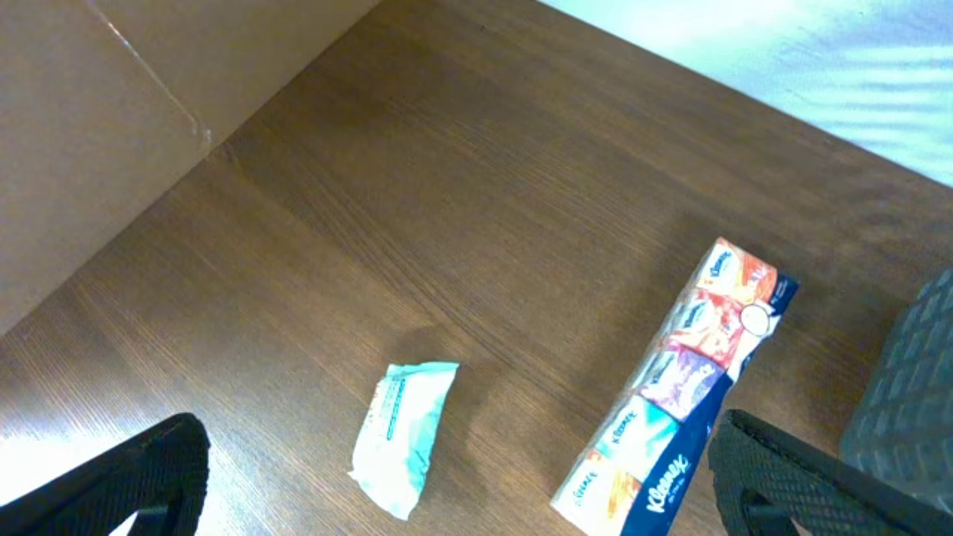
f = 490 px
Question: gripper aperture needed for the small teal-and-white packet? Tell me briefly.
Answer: In reality, the small teal-and-white packet is 6.0 centimeters wide.

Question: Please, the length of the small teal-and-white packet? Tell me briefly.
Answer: The longest visible dimension of the small teal-and-white packet is 11.4 centimeters.

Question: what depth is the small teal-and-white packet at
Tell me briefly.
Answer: In this image, the depth of the small teal-and-white packet is roughly 38.7 centimeters.

